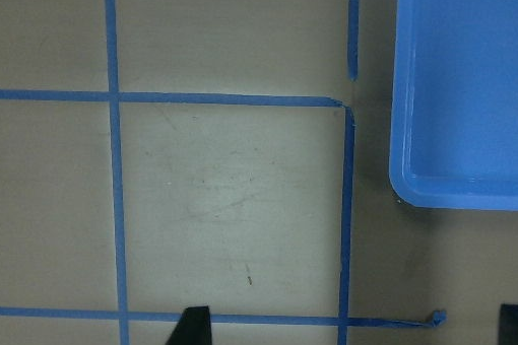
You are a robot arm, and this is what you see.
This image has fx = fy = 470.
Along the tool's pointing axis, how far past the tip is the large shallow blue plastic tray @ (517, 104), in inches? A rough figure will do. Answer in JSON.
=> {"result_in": 13}
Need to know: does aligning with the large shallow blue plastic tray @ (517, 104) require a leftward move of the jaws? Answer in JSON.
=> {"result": false}
